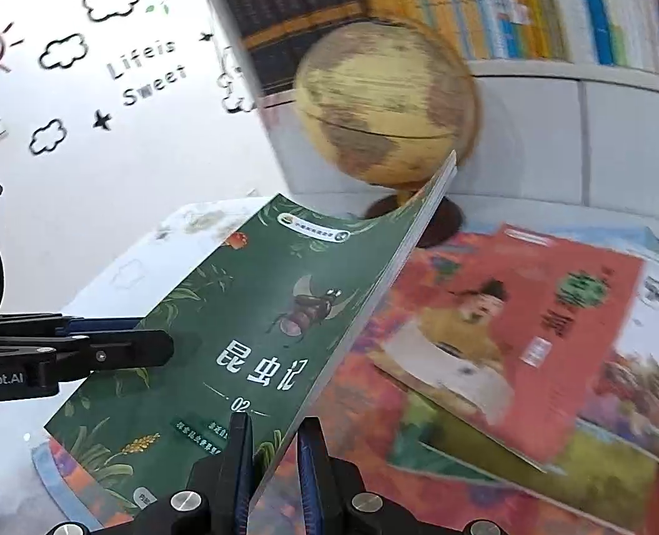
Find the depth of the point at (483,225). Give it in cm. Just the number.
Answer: 45.9
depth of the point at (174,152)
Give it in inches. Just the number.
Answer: 69.0
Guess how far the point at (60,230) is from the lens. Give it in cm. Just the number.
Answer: 129.2
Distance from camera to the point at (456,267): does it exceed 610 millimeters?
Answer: Nope.
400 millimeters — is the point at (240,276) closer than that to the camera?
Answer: Yep.
